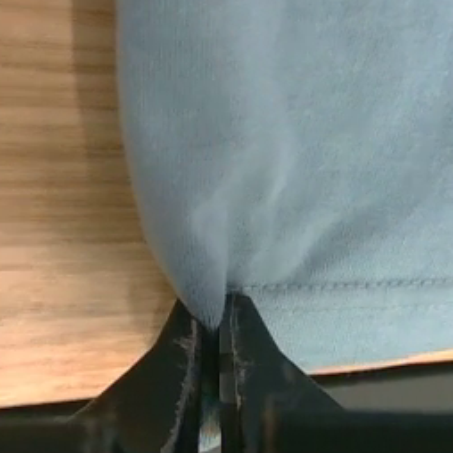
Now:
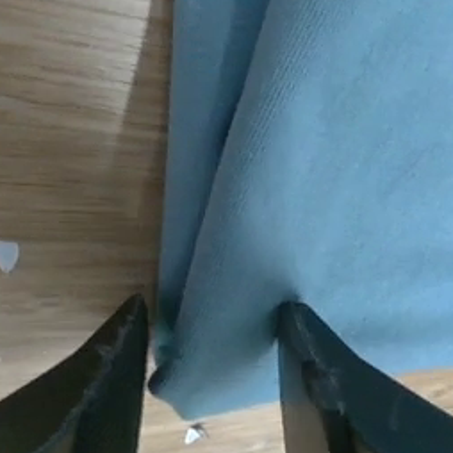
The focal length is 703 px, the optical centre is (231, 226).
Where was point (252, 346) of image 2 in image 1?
moved
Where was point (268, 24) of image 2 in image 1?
moved
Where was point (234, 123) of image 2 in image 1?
moved
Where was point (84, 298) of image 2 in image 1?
moved
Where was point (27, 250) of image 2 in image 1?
moved
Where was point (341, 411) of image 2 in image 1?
on the gripper
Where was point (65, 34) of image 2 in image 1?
moved
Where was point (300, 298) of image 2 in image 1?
moved
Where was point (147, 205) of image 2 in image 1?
moved
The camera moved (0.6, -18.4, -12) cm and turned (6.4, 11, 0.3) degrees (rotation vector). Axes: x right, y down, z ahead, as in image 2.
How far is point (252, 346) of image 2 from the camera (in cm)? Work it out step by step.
Match in image 1: it moved, so can't triangulate
Depth by eye ≈ 15.4 cm
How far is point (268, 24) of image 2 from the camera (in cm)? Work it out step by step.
Match in image 1: it moved, so can't triangulate
Depth by eye ≈ 12.4 cm
